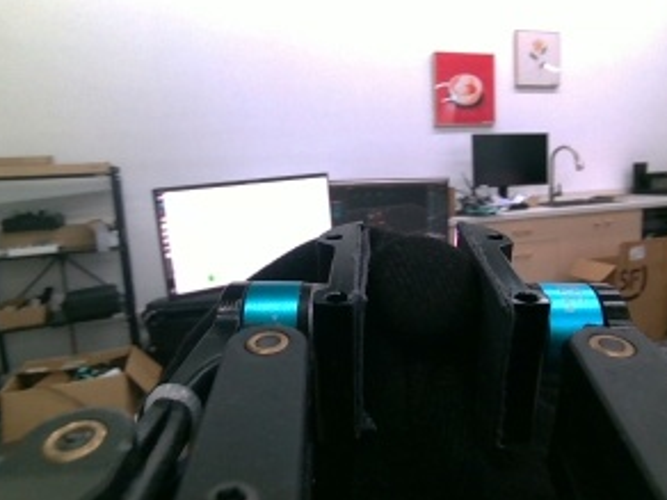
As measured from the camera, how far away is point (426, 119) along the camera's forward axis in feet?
10.734

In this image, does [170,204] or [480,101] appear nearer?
[170,204]

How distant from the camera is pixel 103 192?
285.3 centimetres

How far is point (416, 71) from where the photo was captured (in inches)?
126.36

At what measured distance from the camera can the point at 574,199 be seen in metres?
3.451

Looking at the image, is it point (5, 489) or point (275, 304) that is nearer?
point (5, 489)

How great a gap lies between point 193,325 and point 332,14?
200.6cm

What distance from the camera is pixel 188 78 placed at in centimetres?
284.6

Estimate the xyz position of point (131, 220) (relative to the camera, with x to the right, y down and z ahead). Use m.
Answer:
(-1.136, -0.168, 2.864)

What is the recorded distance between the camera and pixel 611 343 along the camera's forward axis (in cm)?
6.8

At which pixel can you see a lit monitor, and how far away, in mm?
(243, 229), 1707 mm

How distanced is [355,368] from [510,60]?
3.773 m

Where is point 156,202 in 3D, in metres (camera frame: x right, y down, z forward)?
(-0.557, -0.152, 1.599)

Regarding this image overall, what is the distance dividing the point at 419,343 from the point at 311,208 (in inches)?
68.04

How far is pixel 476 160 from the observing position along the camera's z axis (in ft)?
10.678

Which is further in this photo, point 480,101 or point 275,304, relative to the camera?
point 480,101

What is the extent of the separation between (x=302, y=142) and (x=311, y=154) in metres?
0.089

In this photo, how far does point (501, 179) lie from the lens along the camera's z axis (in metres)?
3.317
